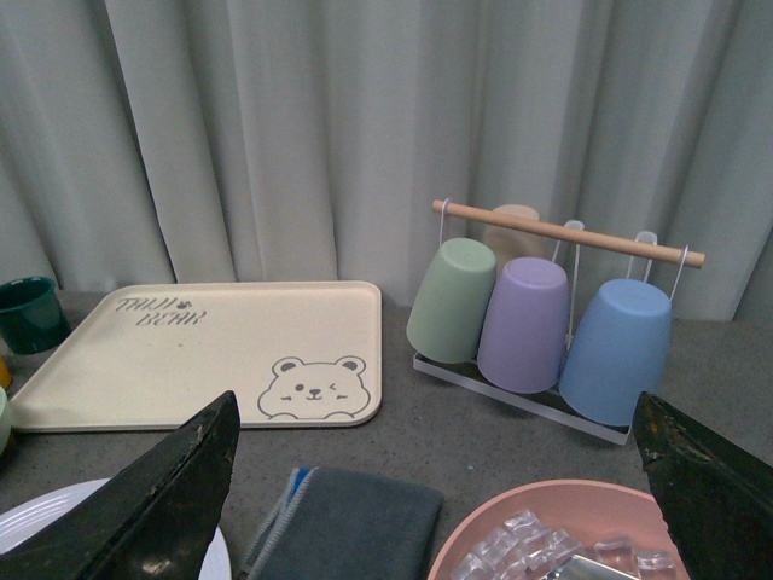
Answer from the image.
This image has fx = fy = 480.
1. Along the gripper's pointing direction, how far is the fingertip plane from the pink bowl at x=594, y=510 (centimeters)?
11.7 centimeters
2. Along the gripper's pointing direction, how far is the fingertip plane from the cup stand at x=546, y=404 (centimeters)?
28.1 centimeters
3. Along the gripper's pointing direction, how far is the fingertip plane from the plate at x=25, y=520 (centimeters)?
14.6 centimeters
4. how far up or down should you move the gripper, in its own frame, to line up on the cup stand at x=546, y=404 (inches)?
10.2 inches down
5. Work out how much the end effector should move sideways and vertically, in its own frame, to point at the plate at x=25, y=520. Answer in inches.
10.9 inches to the left, 9.9 inches down
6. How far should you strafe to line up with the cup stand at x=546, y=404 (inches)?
5.8 inches to the right
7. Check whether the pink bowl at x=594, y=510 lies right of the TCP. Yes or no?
yes
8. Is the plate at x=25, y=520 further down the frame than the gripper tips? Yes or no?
yes
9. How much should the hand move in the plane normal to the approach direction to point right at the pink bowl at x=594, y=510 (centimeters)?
12.2 centimeters to the right, 19.7 centimeters down
